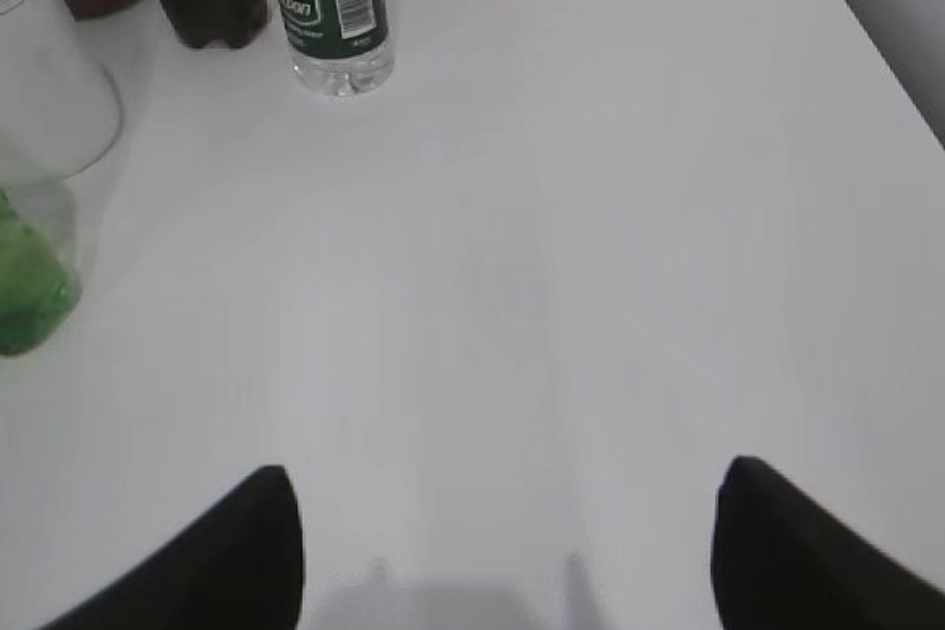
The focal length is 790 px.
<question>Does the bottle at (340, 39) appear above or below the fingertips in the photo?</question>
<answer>above</answer>
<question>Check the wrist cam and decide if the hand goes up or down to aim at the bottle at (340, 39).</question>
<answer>up</answer>
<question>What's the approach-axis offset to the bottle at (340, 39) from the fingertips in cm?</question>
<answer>32.8</answer>
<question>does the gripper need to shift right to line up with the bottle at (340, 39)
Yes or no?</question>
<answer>no</answer>
